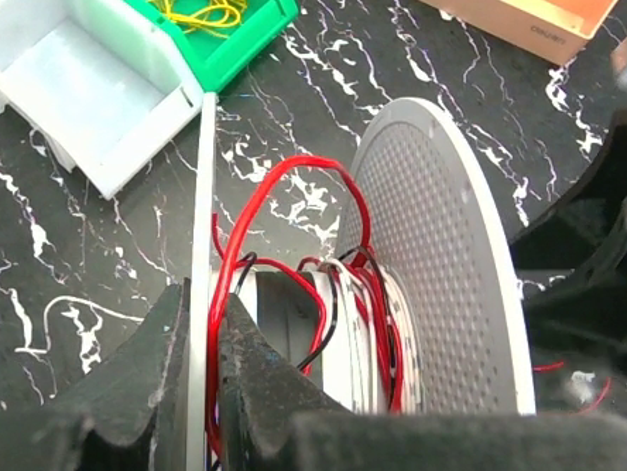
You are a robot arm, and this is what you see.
Input: Which is nearer in depth, the peach organiser at (547, 23) or the spot at (158, 17)? Tell me briefly.
Output: The spot at (158, 17) is nearer.
Input: Looking at this photo, what's the depth of the spot at (88, 232)? Tell me briefly.
Output: The depth is 48.3cm.
Input: what is distance between the spot at (47, 399) and the peach organiser at (547, 23)
Tell me briefly.
Output: That's roughly 52.5cm.
